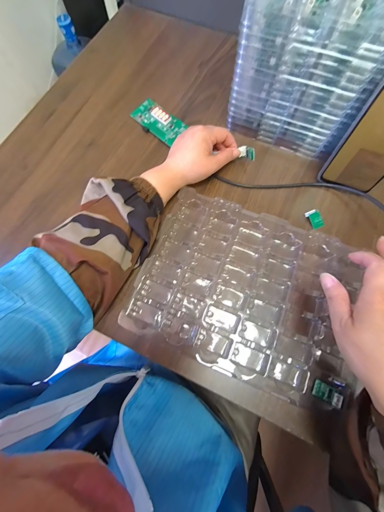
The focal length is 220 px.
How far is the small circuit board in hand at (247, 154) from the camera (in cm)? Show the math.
Opposite edges: (239, 156), (255, 155)
True size: about 2.4 cm
Size in pixels = sqrt((255 - 239)^2 + (156 - 155)^2) = 16 px
Depth = focal length * true size / size in pixels = 220 * 2.4 / 16 = 33.0 cm
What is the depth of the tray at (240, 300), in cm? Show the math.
Opposite edges: (132, 292), (359, 387)
True size: about 32.2 cm
Size in pixels = sqrt((359 - 132)^2 + (387 - 292)^2) = 246 px
Depth = focal length * true size / size in pixels = 220 * 32.2 / 246 = 28.8 cm
